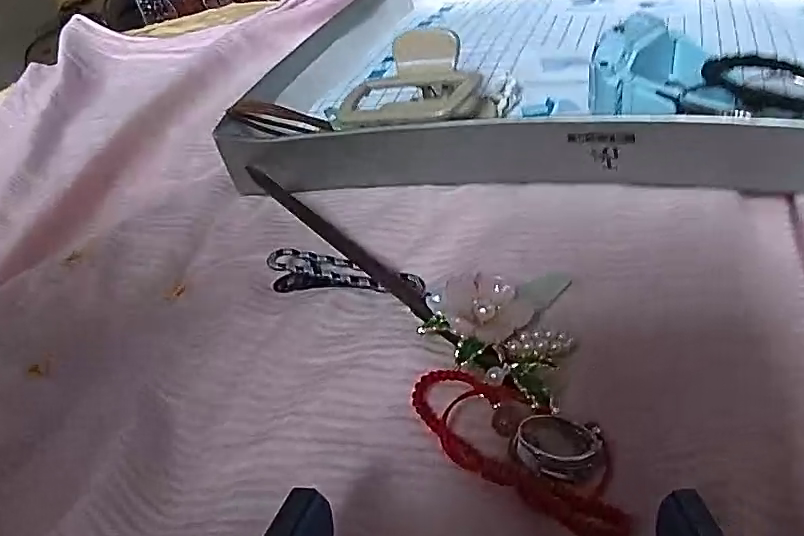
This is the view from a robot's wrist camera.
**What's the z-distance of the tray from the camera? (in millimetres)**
313 millimeters

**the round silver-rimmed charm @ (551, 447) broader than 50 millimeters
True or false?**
false

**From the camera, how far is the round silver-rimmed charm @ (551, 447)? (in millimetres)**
147 millimeters

